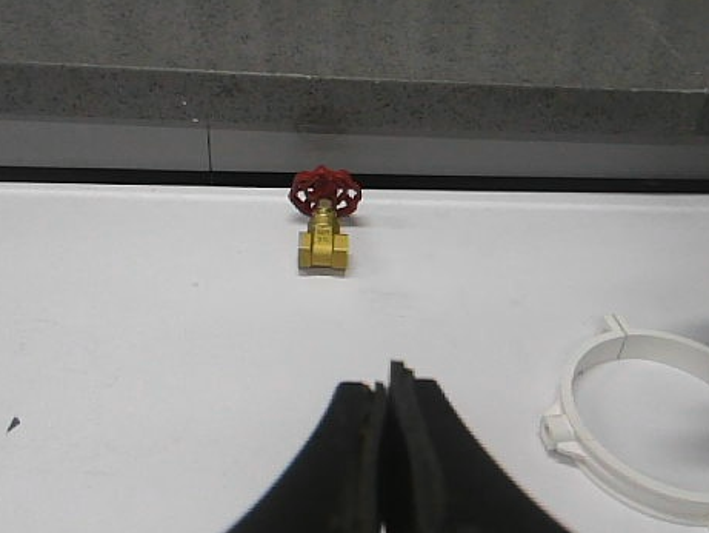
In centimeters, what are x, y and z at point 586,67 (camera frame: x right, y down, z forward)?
(17.7, -15.2, 56.8)

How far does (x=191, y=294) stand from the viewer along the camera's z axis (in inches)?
19.45

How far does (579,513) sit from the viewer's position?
382 mm

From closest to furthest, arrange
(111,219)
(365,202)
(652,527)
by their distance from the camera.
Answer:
(652,527) → (111,219) → (365,202)

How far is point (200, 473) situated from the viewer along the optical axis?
38.9 centimetres

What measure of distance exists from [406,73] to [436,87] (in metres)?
0.024

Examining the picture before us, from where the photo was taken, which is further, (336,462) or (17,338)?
(17,338)

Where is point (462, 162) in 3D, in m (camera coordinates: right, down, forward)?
(0.086, -0.083, 0.599)

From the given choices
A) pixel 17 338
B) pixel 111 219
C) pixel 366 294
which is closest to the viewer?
pixel 17 338

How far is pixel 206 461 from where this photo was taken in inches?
15.56

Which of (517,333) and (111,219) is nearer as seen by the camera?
(517,333)

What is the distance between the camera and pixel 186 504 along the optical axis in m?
0.376

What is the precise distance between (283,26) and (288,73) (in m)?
0.081

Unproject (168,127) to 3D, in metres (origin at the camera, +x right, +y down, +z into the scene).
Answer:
(-0.137, -0.103, 0.564)

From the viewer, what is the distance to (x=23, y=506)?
0.371m

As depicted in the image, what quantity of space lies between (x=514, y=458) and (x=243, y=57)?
335mm

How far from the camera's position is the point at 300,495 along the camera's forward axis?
0.281 ft

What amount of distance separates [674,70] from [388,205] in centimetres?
24.3

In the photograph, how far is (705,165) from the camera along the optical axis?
1.998 ft

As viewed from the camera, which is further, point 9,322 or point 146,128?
point 146,128

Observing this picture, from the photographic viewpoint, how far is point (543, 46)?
1.946ft

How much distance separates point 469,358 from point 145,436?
0.193 m

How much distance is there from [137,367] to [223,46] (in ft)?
0.822
